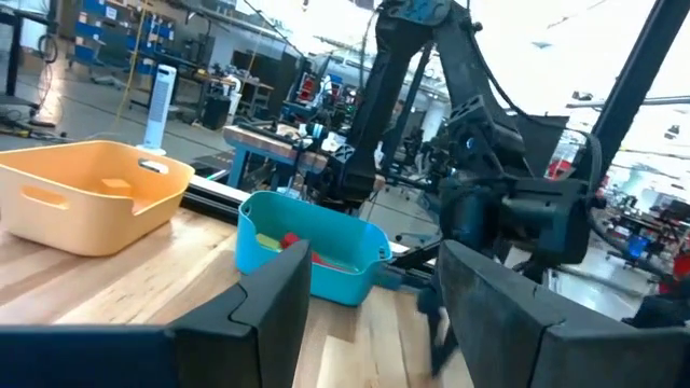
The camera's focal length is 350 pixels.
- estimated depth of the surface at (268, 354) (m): 0.065
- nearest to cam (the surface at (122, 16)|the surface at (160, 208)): surface at (160, 208)
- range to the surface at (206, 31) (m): 4.503
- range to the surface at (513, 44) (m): 3.635
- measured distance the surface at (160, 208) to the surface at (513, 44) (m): 4.087
